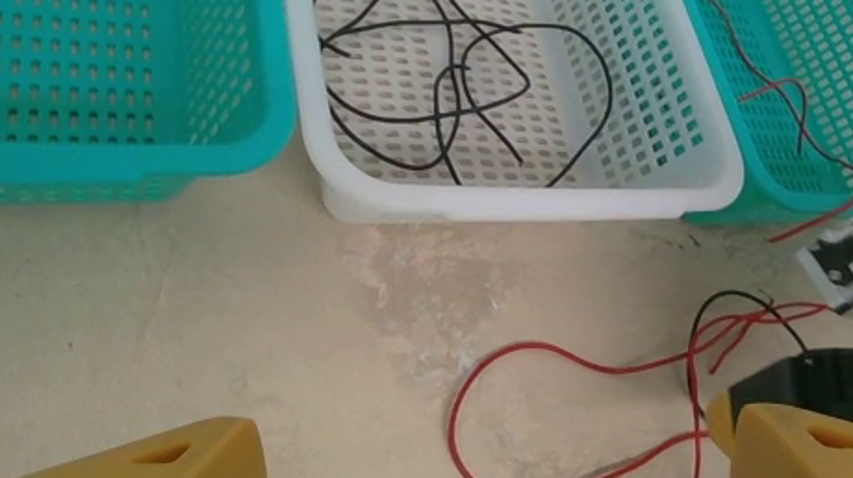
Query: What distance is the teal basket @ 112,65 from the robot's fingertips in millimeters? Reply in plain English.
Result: 377 millimeters, roughly.
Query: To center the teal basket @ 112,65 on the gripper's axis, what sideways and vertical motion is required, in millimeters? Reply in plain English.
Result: Go 209 millimeters left and 46 millimeters down.
